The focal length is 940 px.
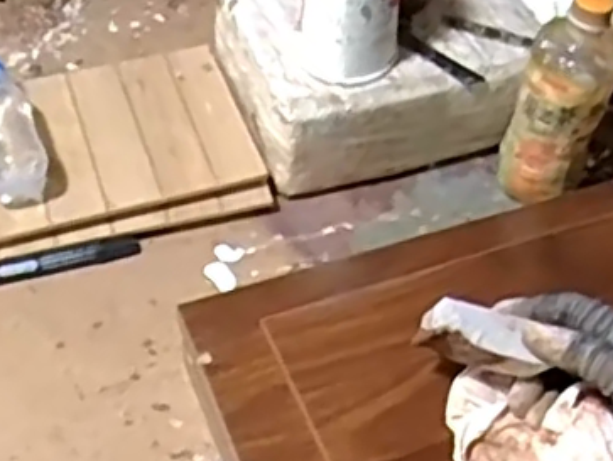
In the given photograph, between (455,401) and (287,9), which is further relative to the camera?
(287,9)

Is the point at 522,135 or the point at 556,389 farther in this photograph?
the point at 522,135

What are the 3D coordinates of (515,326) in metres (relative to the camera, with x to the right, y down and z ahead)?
(0.118, 0.054, 0.531)

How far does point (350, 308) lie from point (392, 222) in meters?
0.18

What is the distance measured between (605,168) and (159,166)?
1.355 feet

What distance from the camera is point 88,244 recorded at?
752 mm

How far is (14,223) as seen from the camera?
28.91 inches

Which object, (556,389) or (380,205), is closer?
(556,389)

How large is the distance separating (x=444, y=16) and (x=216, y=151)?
9.32 inches

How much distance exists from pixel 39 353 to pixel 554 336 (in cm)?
37.8

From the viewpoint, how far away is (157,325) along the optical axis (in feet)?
2.37

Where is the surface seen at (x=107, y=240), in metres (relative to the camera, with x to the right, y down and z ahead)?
(-0.160, 0.008, 0.757)

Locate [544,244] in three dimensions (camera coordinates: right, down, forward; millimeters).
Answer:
(174, 10, 688)

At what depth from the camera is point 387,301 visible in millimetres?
643

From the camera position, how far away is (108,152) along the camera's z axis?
0.79m

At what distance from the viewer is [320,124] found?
746 mm

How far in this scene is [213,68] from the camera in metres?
0.88

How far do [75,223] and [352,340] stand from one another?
257 mm

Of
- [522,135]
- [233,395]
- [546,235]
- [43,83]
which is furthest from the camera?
[43,83]

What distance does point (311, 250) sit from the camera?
0.78m

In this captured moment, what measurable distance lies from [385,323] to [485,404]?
9.4cm

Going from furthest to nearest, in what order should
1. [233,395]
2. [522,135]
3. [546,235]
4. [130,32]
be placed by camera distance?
[130,32]
[522,135]
[546,235]
[233,395]

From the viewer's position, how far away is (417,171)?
0.86m
